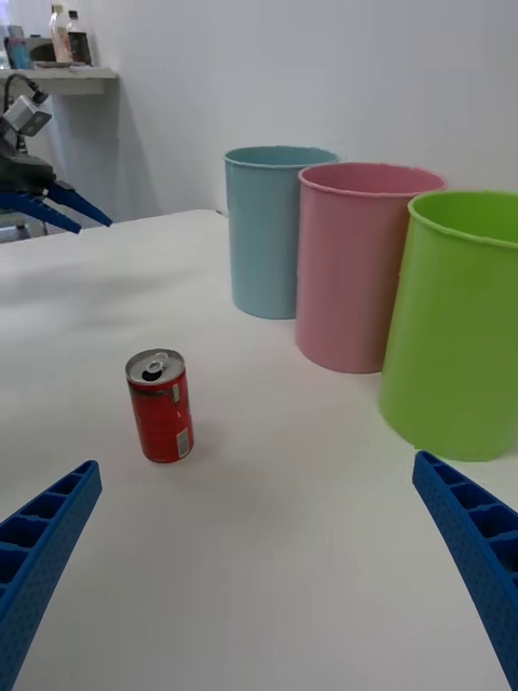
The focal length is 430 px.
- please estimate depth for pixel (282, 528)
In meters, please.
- approx. 0.353m
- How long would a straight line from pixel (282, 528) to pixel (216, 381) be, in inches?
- approx. 8.3in
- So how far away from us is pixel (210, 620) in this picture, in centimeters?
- approx. 29.4cm
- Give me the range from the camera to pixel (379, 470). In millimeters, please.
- approx. 406mm
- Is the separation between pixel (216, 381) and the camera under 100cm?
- yes
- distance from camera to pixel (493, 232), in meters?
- approx. 0.414m
